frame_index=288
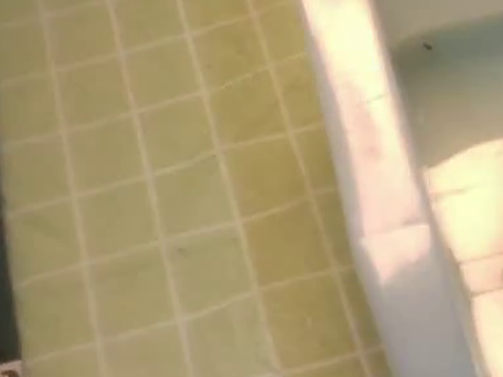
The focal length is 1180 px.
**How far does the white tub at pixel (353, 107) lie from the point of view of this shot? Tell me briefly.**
About 44 cm from the camera.

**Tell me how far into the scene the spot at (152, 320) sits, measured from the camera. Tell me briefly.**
It's about 58 cm away.

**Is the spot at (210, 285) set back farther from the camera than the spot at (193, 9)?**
No.

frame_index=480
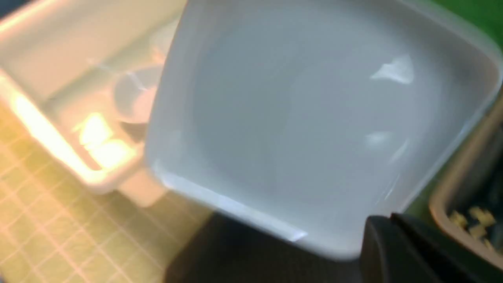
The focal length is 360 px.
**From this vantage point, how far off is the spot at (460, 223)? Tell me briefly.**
The depth is 48 cm.

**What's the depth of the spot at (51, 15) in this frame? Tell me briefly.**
It's about 61 cm away.

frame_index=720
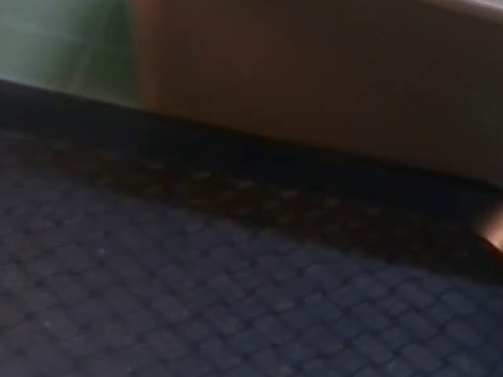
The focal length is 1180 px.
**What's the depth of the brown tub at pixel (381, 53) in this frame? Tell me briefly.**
Somewhere near 38 cm.

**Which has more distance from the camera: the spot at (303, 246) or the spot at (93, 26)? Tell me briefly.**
I'd go with the spot at (93, 26).

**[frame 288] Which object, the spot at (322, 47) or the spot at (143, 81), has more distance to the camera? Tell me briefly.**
I think the spot at (143, 81).

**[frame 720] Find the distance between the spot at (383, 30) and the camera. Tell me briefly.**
The spot at (383, 30) sits about 37 cm away.

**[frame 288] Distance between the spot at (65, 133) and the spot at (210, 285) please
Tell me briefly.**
Approximately 14 cm.

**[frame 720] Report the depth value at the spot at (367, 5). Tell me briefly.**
Around 36 cm.

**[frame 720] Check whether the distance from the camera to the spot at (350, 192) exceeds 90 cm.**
No.

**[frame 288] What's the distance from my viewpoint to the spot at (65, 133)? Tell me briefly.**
It's roughly 67 cm from the lens.

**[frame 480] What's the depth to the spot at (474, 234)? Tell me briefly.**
Roughly 47 cm.

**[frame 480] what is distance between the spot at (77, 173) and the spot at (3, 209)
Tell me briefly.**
Close to 25 cm.

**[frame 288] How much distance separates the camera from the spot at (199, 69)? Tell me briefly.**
Close to 68 cm.

